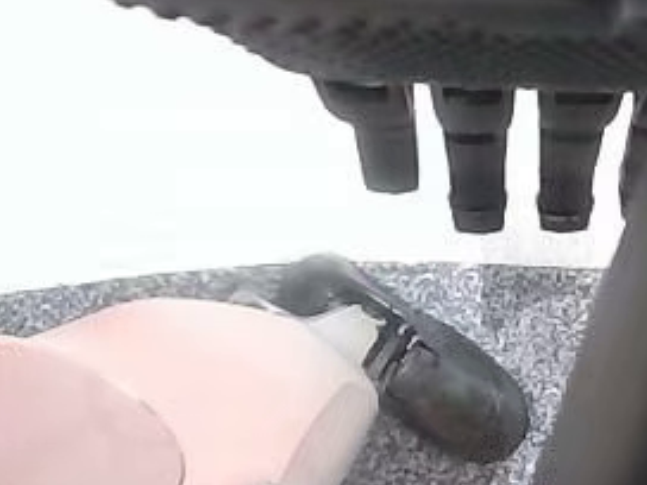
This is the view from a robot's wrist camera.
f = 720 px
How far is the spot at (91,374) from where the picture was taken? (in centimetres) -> 20.3
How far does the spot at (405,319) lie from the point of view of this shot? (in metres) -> 0.449
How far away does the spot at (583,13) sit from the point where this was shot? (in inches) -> 2.5
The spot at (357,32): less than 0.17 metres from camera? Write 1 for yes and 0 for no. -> 1
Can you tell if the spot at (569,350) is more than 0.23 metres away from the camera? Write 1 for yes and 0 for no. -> 1
